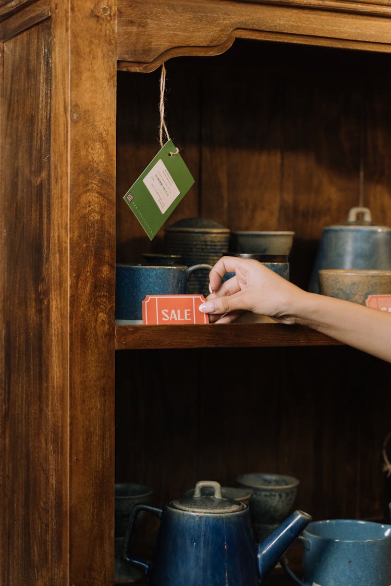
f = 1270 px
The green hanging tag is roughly 0.06 meters across.
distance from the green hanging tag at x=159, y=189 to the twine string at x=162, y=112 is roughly 0.09 meters
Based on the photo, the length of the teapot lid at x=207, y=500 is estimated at 0.09 meters.
